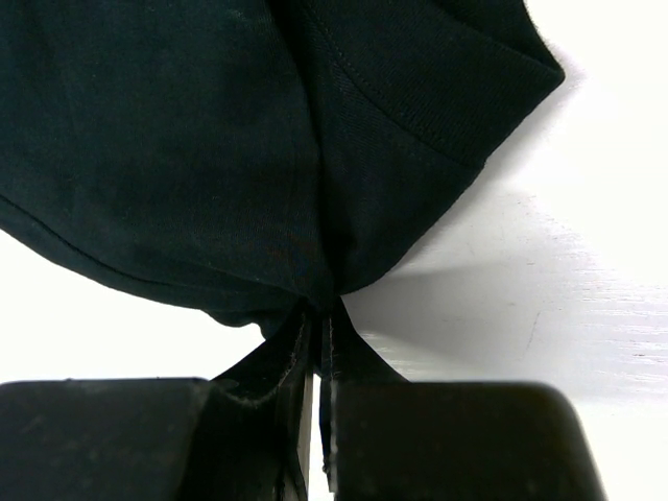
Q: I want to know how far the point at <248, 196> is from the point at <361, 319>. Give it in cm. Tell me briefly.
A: Just about 5.9 centimeters.
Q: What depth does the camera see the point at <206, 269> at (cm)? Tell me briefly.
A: Depth: 14.4 centimeters.
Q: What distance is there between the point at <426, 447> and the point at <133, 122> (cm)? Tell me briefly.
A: I get 14.4 centimeters.
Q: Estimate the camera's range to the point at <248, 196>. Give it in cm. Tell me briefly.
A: Close to 13.2 centimeters.
